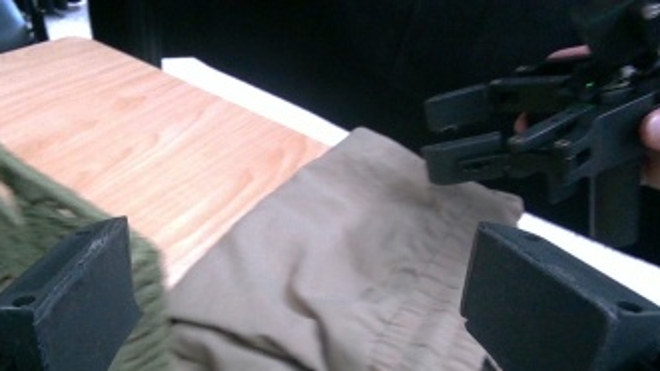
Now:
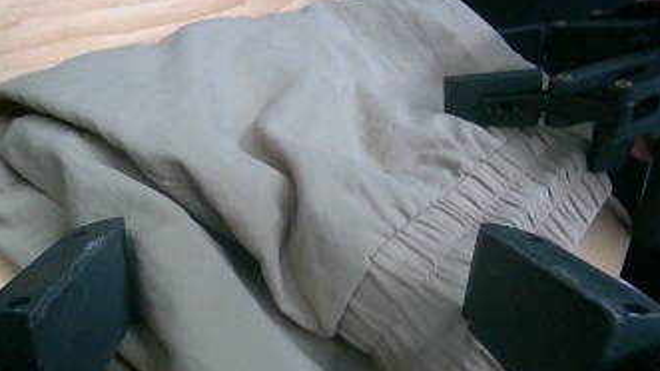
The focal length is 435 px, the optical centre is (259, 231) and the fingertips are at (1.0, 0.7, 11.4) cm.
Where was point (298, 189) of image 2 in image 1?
[324, 327]
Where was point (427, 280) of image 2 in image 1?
[400, 362]
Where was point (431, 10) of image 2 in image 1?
[376, 155]
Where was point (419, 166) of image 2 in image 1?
[391, 276]
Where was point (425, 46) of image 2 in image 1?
[378, 180]
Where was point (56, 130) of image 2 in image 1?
[198, 330]
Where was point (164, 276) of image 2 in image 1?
out of view
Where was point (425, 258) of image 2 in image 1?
[398, 349]
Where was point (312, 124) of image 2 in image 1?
[321, 277]
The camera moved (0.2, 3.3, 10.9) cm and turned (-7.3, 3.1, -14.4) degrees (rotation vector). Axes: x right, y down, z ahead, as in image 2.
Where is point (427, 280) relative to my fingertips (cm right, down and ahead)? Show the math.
Match in image 1: (400, 362)
Lens distortion: small
Without the rotation = (400, 362) rotated by (7.3, -3.1, 14.4) degrees = (342, 329)
Parallax in x = 342 − 427 = -85 px
Pixels from centre = 342 − 259 = 83 px
Depth = (focal length × move right − pixels from centre × move ahead) ÷ parallax = (435 × 0.2 − 83 × 10.9) ÷ (-85) = (87 − 904.7) ÷ (-85) = -817.7 ÷ (-85) = 9.6 cm
Right of the camera = (x − centre x) × depth ÷ focal length = (427 − 259) × 9.6 ÷ 435 = 3.7 cm
Down from the camera = (y − centre y) × depth ÷ focal length = (280 − 231) × 9.6 ÷ 435 = 1.1 cm
Offset = (right, down, depth) − fingertips = (3.7, 1.1, 9.6) − (1.0, 0.7, 11.4) = (2.7, 0.4, -1.8) cm
Would closing now pinch that exact spot? maybe
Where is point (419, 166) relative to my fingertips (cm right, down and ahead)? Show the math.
Match in image 1: (391, 276)
Lens distortion: small
Without the rotation = (391, 276) rotated by (7.3, -3.1, 14.4) degrees = (357, 248)
Parallax in y = 248 − 166 = 82 px
Pixels from centre = 248 − 231 = 17 px
Depth = (focal length × move down − pixels from centre × move ahead) ÷ parallax = (435 × 3.3 − 17 × 10.9) ÷ 82 = (1435.5 − 185.3) ÷ 82 = 1250.2 ÷ 82 = 15.2 cm
Right of the camera = (x − centre x) × depth ÷ focal length = (419 − 259) × 15.2 ÷ 435 = 5.6 cm
Down from the camera = (y − centre y) × depth ÷ focal length = (166 − 231) × 15.2 ÷ 435 = -2.3 cm
Offset = (right, down, depth) − fingertips = (5.6, -2.3, 15.2) − (1.0, 0.7, 11.4) = (4.6, -3.0, 3.8) cm
Would closing now pinch that exact spot? no
